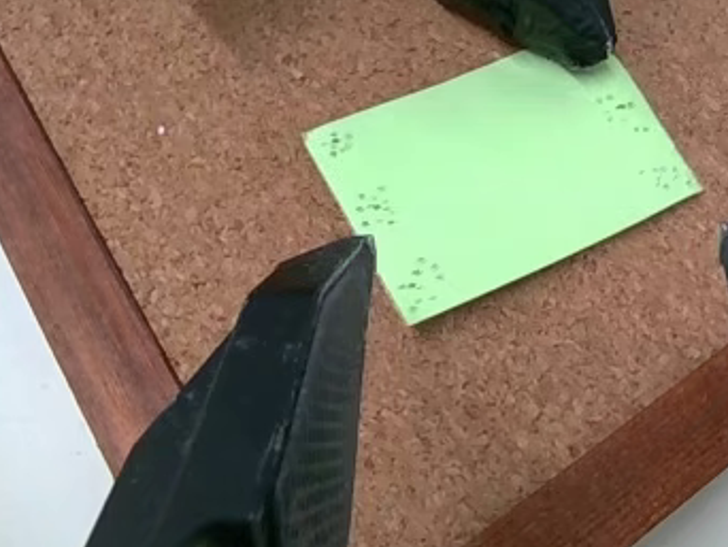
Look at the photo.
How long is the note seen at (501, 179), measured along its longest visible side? 0.075 m.
